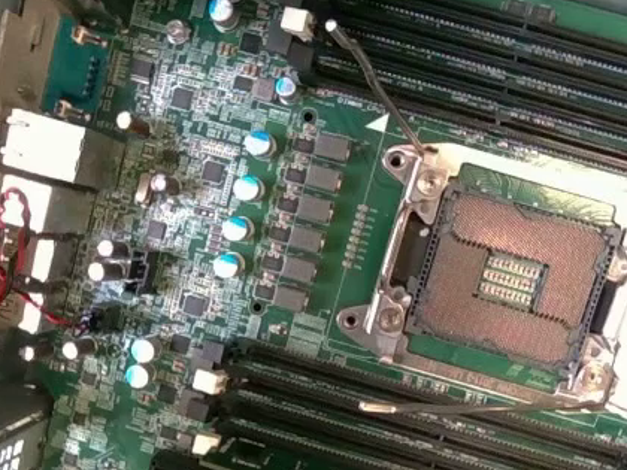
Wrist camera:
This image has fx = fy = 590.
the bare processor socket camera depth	198mm
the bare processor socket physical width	57mm
